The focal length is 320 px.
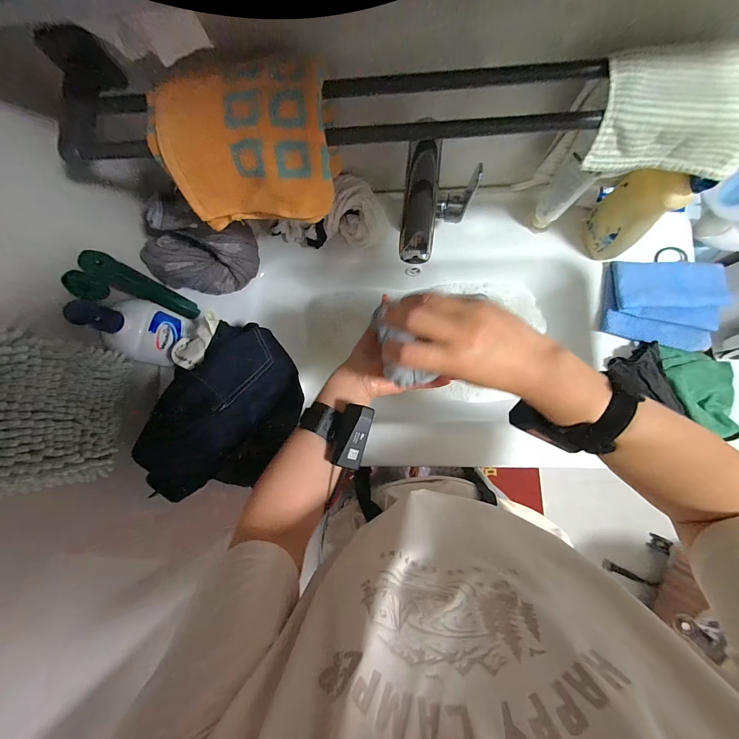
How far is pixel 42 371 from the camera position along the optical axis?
327mm

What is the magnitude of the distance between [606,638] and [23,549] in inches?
19.97

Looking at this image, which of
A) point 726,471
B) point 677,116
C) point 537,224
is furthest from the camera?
point 537,224

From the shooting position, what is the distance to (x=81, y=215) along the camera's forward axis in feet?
1.417

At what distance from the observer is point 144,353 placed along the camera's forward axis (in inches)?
18.06

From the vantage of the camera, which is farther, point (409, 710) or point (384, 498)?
point (384, 498)

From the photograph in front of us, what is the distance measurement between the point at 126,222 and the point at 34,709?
60.9 cm

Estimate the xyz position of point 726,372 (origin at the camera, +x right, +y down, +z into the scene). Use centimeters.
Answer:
(51.6, 0.5, 46.7)

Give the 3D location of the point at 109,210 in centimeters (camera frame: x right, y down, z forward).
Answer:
(-37.6, -23.0, 46.7)

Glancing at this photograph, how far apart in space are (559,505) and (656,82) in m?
1.174

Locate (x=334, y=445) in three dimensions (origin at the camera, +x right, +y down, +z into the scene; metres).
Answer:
(-0.039, 0.084, 0.359)

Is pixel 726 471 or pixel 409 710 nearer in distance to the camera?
pixel 409 710

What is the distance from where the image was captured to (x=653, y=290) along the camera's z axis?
1.624 feet

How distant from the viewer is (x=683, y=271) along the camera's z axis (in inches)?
20.04

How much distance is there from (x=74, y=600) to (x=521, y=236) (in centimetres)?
81.5

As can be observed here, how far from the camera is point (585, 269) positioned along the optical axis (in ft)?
1.746

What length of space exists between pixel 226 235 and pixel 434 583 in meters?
0.517

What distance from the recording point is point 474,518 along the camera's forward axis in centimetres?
32.9

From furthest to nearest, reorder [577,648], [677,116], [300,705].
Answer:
[677,116], [577,648], [300,705]

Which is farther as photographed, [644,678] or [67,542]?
[67,542]

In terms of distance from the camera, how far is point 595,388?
0.258m

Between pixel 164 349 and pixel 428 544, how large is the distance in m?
0.457

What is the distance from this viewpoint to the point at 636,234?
452 mm
